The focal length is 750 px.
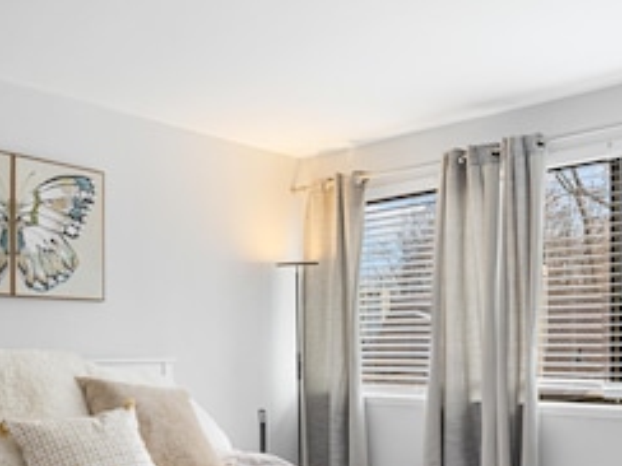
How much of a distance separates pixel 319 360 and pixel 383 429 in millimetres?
568

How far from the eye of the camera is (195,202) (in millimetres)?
4234

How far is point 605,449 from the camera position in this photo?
3438 mm

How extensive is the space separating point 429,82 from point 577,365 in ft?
5.01

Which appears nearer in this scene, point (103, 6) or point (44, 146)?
point (103, 6)

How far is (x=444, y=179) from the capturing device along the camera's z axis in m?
4.09

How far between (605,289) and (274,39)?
1934 mm

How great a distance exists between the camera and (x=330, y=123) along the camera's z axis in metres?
4.26

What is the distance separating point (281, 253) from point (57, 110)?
1653 millimetres

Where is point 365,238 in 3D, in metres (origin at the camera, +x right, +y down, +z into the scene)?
(0.32, 0.06, 4.62)

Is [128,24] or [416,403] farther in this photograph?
[416,403]

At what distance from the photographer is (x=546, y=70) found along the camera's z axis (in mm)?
3533

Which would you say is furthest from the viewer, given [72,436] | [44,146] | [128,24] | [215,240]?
[215,240]

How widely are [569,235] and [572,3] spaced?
129 centimetres

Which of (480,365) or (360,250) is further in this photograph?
(360,250)

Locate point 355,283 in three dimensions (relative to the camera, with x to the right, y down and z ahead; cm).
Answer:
(26, 32, 447)

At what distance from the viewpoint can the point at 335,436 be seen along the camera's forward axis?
170 inches

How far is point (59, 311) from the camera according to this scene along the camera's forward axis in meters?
3.50

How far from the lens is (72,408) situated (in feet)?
9.06

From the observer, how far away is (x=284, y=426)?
4588 mm

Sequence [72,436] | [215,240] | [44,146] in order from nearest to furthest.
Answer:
1. [72,436]
2. [44,146]
3. [215,240]

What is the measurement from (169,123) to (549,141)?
1951mm

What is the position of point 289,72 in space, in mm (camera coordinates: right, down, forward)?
(-103, -681, 3478)
